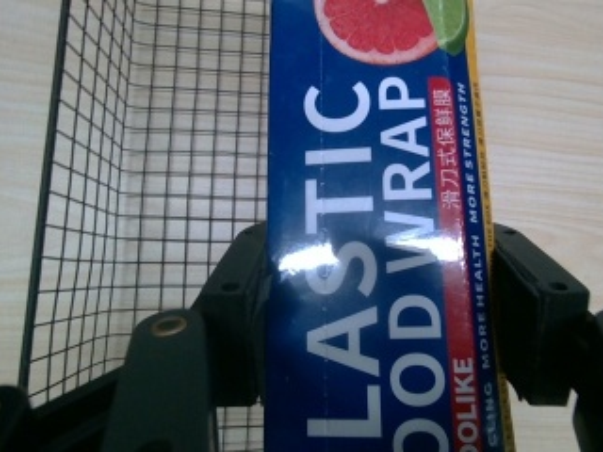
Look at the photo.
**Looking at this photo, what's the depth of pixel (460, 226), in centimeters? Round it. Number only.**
8

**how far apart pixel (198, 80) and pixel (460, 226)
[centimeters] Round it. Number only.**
22

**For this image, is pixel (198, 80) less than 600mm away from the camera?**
Yes

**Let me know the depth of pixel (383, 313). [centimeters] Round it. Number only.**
8

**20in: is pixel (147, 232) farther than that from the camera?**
No

